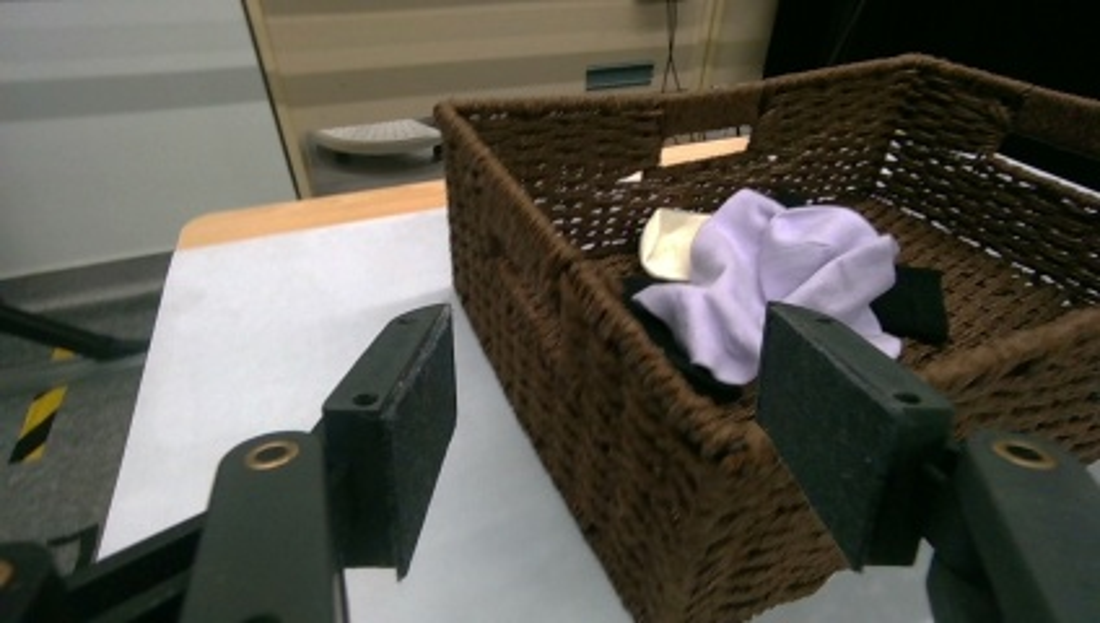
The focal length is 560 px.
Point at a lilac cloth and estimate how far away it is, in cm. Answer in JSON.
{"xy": [779, 266], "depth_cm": 33.4}
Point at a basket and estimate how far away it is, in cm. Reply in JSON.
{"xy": [569, 377], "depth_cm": 21.2}
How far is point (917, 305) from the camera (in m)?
0.354
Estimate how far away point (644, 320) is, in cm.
32.9
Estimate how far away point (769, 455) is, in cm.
13.9
